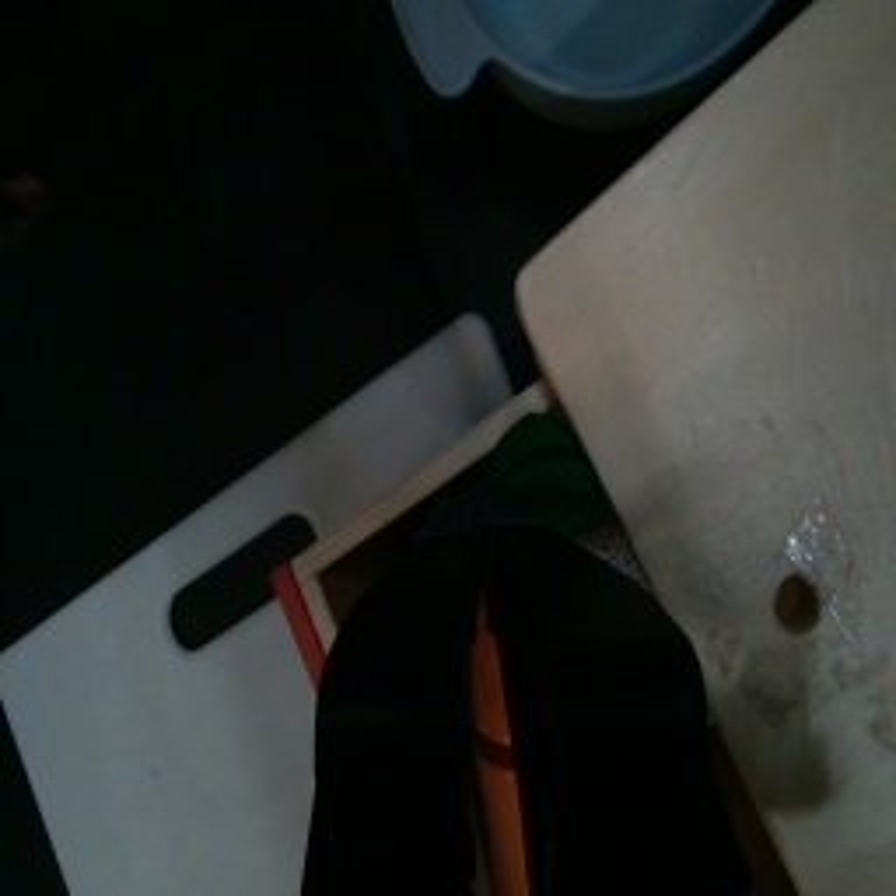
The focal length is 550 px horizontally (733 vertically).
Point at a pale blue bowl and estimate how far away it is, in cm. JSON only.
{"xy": [579, 43], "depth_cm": 21.7}
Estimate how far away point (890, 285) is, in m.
0.106
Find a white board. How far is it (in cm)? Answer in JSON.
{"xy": [211, 719], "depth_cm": 25.1}
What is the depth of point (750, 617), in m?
0.112
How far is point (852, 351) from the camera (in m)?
0.107
